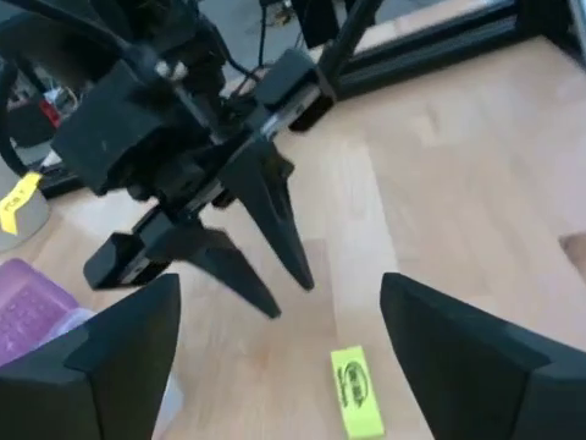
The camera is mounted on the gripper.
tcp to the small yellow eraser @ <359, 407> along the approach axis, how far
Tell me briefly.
Approximately 0.073m.
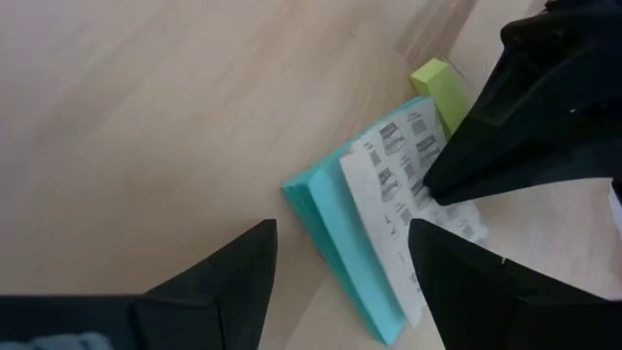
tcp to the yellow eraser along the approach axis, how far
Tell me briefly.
Approximately 0.063m.
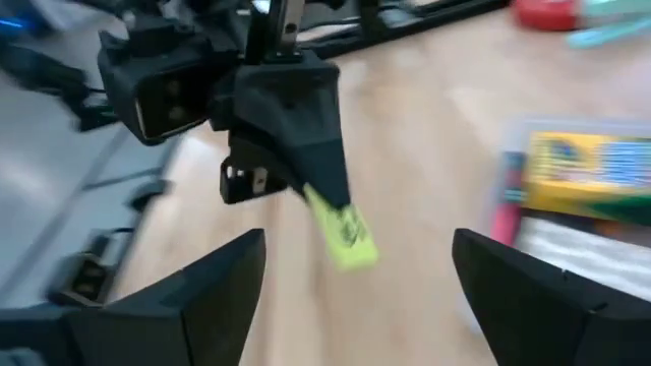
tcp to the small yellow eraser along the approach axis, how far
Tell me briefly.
Approximately 0.033m.
